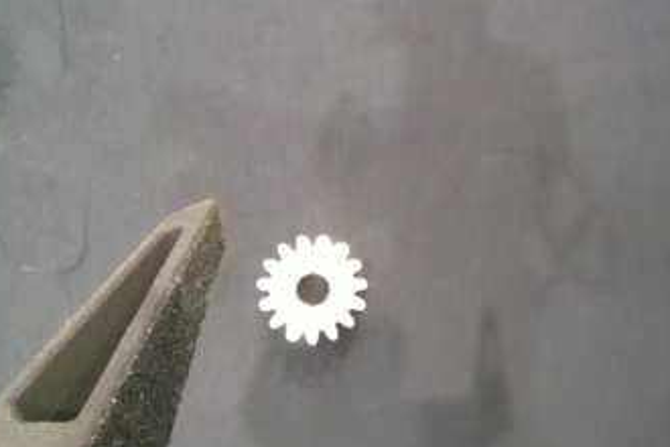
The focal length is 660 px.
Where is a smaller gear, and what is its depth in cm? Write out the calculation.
Pixel: (311, 287)
Endpoints: (311, 242), (311, 344)
Apparent size = 344 - 242 = 102 px
Real size: about 4.7 cm
Depth = focal length * real size / apparent size = 660 * 4.7 / 102 = 30.4 cm
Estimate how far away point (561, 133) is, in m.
0.36
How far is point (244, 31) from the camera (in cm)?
34.2
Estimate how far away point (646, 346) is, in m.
0.35
